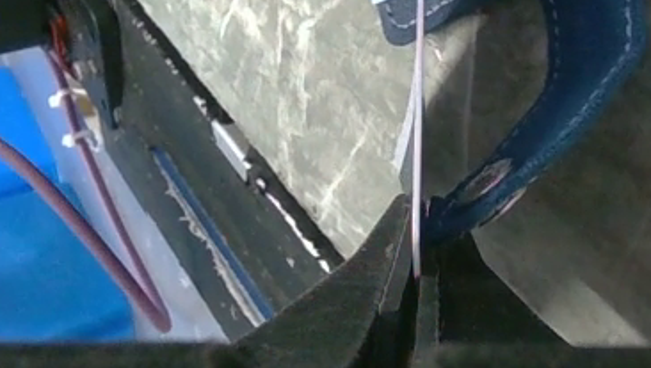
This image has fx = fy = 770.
Need depth of the point at (232, 333) from the camera. In centimetres, please. about 36 cm
Tell me the distance from the camera to the point at (75, 139). In centimetres, please. about 52 cm
What's the distance to the point at (16, 79) from the camera position, in centimetres? about 69 cm
At what distance from the camera does the point at (20, 233) appear, in centimetres? about 61 cm
From this vantage point, how far off is the point at (628, 84), in centimetres? about 12 cm
